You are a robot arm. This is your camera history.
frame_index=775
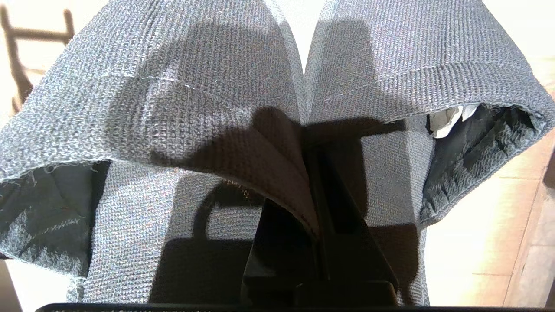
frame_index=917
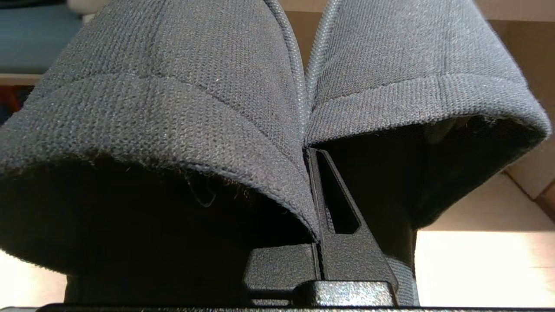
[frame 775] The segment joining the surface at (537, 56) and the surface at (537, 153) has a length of 15 cm.
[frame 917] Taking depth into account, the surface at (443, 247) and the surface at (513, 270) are 18 cm apart.
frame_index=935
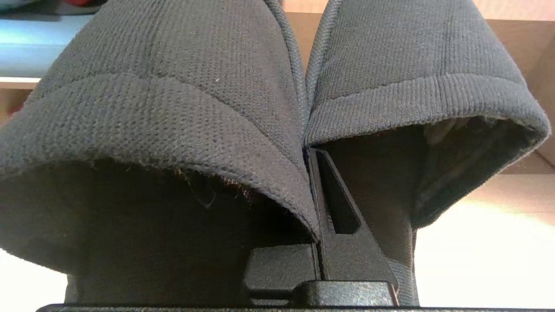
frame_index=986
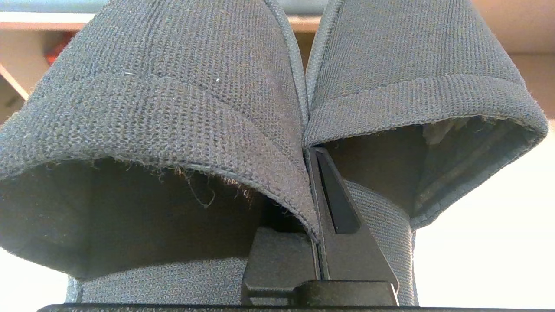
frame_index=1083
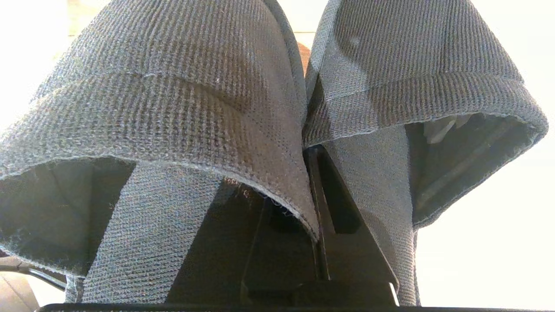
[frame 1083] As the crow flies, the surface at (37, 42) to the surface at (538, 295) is 96 cm.
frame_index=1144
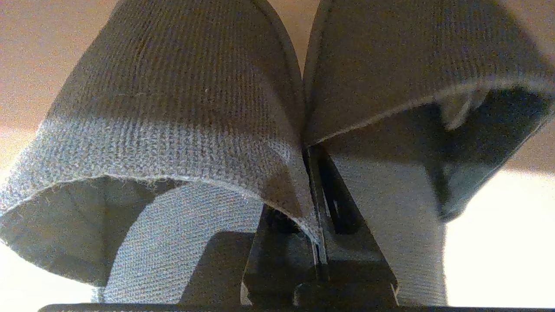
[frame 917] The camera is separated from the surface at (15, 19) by 70 cm.
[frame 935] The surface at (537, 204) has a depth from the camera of 93 cm.
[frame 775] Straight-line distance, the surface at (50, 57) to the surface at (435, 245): 71 cm.
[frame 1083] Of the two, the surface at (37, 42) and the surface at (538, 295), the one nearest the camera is the surface at (37, 42).
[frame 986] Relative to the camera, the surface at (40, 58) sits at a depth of 64 cm.
